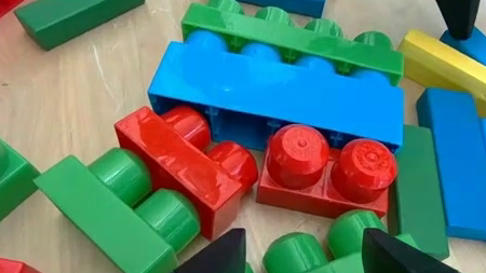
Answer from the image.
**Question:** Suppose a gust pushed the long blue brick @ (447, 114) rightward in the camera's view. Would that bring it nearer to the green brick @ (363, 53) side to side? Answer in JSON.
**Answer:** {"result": "no"}

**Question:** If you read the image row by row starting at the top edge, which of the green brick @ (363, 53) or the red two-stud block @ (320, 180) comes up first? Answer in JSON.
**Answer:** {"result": "the green brick"}

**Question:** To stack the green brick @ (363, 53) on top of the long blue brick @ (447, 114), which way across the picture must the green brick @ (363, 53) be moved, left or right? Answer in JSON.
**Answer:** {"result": "right"}

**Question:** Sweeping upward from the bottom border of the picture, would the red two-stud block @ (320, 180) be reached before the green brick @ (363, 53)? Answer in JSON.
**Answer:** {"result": "yes"}

